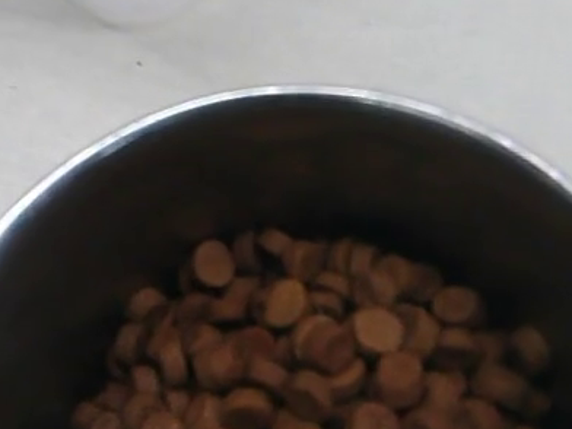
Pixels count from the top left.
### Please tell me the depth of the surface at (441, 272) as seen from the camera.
~12.8 centimetres.

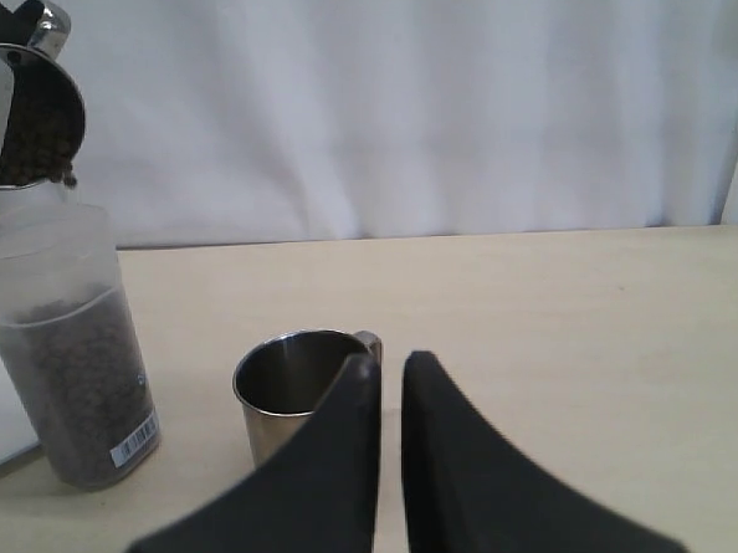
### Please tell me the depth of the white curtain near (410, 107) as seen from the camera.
~61.0 centimetres.

